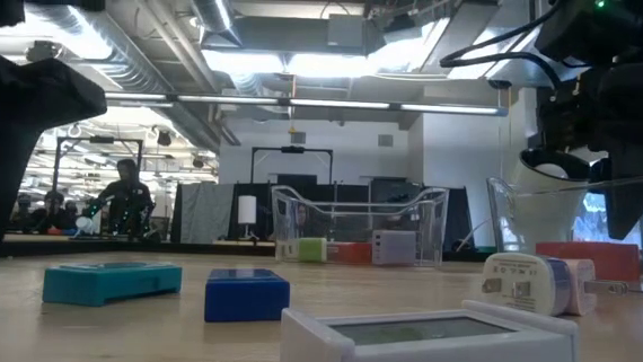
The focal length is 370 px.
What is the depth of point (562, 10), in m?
0.351
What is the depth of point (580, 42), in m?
0.343
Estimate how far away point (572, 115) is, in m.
0.353
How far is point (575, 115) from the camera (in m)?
0.352
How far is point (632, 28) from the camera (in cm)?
33.1
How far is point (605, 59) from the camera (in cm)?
34.9
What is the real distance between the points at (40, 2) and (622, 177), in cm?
39.7
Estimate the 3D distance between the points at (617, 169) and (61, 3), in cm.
38.6
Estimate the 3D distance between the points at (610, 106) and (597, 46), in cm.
5.9
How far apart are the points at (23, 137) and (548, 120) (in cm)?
41.2
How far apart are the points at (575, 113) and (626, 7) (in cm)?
9.9
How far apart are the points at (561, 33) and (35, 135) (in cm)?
41.4
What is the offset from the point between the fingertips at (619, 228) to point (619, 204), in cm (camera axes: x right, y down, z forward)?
-1.6, -2.1, -2.0
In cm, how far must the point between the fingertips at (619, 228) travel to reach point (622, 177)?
4.8
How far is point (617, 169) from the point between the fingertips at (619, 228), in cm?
5.4
